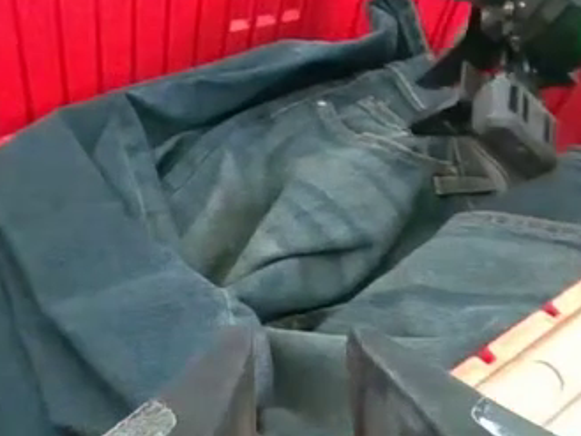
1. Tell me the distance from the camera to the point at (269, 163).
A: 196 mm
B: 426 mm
B
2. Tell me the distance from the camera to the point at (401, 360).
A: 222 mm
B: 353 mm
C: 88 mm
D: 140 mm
C
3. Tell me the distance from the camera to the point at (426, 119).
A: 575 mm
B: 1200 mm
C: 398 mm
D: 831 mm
C
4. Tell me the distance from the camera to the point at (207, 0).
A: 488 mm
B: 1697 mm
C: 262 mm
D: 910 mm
A
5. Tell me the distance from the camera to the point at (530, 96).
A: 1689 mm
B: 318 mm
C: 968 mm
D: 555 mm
B
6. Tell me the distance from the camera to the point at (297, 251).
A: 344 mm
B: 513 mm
A
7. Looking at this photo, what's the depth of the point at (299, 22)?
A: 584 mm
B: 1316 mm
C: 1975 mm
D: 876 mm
A
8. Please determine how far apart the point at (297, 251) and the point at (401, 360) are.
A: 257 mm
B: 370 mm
A
